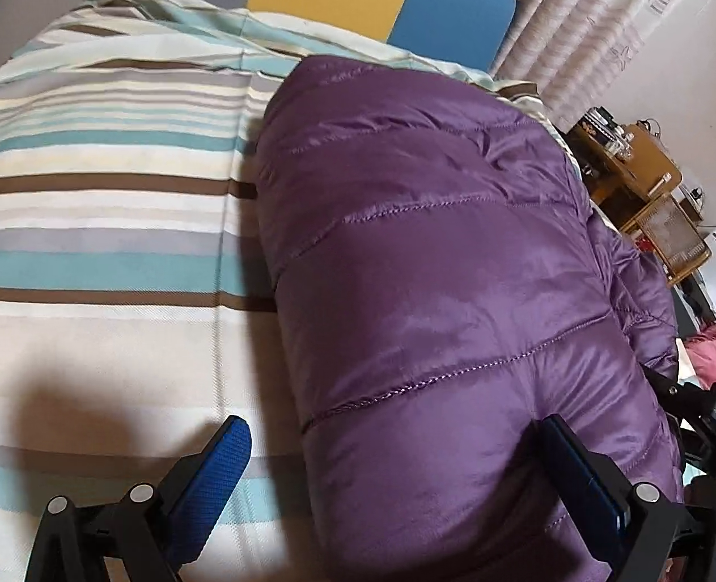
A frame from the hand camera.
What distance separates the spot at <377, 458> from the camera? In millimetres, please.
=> 87 mm
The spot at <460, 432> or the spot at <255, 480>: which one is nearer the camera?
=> the spot at <460, 432>
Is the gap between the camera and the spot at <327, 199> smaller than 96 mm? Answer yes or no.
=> no
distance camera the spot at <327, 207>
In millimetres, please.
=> 129 mm
